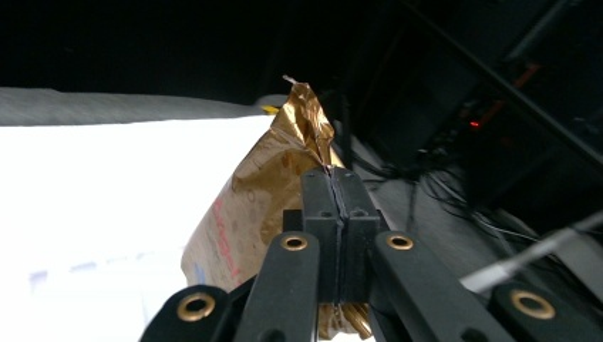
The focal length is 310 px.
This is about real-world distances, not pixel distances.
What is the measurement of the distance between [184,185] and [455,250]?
1.51 m

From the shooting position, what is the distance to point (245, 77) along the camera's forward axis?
1383mm

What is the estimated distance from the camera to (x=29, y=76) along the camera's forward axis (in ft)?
3.48

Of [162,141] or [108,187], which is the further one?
[162,141]

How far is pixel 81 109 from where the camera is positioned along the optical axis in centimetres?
115.8

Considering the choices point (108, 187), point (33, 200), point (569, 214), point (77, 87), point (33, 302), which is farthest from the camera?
point (569, 214)

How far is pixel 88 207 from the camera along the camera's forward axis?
308 millimetres

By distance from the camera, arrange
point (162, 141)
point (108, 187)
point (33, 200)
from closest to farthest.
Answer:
point (33, 200)
point (108, 187)
point (162, 141)

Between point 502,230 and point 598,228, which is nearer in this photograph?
point 598,228

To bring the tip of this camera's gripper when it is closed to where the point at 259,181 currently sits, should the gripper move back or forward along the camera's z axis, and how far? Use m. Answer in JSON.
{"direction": "forward", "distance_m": 0.041}

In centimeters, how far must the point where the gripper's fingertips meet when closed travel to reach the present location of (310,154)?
1.6

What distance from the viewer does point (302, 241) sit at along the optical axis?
2.80 inches

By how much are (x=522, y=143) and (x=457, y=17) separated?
73.6 cm

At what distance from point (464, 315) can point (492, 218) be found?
2031 mm

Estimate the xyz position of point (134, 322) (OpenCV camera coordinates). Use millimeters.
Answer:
(-140, 128, 259)

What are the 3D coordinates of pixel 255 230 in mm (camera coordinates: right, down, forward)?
(-23, 30, 156)

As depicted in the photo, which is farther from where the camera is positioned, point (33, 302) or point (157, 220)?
point (157, 220)

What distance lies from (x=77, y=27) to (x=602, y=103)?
1781 millimetres

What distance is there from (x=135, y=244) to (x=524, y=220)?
6.877ft

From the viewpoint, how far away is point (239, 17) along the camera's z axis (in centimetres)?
115.2

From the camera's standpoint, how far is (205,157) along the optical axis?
0.41 metres

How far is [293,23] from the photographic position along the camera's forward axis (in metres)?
1.25

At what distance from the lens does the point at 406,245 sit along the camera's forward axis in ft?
0.23

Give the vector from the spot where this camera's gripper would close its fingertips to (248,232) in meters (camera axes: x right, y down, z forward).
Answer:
(-0.037, 0.026, 0.050)

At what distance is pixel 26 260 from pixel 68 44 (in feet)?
3.42

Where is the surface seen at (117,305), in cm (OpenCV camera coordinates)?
(-15.7, 11.5, 26.2)

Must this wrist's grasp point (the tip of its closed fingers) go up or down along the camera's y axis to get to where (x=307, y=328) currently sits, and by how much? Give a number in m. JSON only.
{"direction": "down", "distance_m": 0.018}
